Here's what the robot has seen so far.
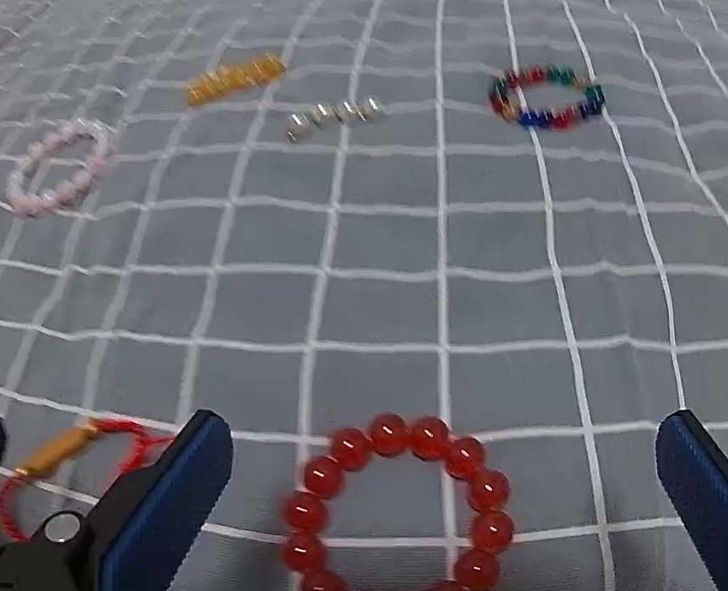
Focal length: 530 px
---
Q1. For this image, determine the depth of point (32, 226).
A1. 26.4 cm.

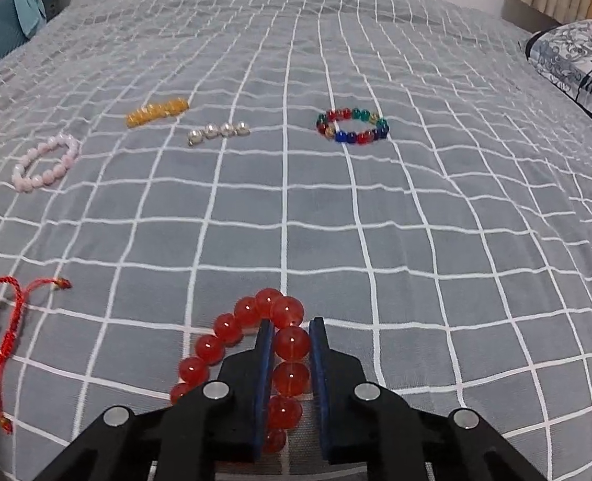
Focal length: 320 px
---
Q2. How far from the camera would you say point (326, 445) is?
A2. 6.1 cm.

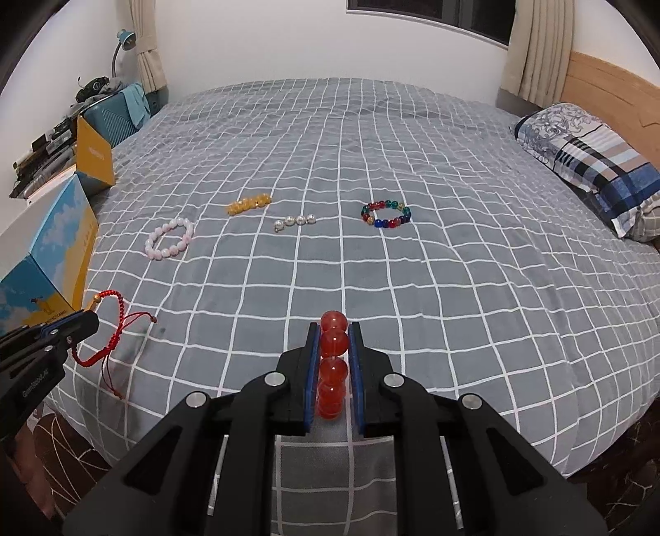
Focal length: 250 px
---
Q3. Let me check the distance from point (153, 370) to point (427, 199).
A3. 41.7 cm.

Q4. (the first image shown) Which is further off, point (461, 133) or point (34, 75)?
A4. Point (34, 75).

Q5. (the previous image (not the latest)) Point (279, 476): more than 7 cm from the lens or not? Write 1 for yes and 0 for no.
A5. 1

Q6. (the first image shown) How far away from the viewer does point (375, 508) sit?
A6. 16.4 cm.

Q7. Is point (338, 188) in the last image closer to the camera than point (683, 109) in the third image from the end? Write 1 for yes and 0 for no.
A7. 0

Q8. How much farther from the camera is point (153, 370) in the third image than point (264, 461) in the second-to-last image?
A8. 6.2 cm.

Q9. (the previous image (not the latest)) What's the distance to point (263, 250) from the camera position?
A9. 19.0 cm.

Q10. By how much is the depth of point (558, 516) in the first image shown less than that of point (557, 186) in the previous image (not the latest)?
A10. 10.6 cm.

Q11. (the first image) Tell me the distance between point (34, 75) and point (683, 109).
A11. 49.7 cm.

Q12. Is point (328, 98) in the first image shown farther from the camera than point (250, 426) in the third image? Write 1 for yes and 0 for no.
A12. 1

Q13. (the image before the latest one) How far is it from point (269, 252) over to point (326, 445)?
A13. 13.6 cm.

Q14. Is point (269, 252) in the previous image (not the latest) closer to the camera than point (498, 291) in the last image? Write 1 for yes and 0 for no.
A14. 1

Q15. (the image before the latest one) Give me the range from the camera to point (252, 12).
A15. 63.8 cm.

